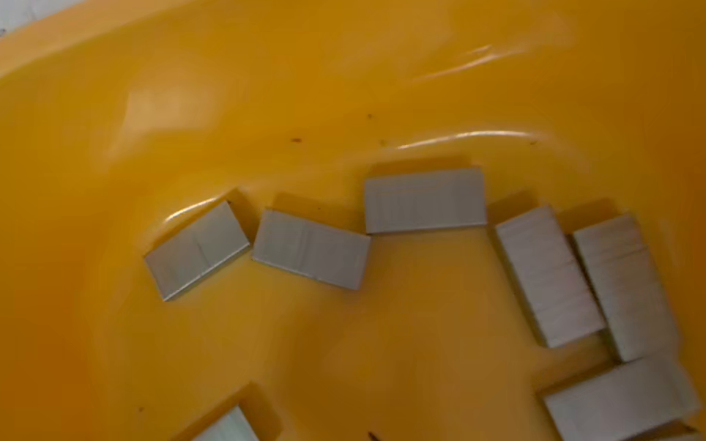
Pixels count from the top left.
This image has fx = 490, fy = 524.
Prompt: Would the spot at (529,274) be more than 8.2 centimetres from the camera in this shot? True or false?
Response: True

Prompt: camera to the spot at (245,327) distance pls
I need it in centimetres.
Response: 12.1

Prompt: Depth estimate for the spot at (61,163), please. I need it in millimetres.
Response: 85

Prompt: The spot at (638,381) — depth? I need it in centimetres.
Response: 11.4

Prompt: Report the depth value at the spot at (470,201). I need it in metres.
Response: 0.119

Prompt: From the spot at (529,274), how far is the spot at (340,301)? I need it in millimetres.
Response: 42

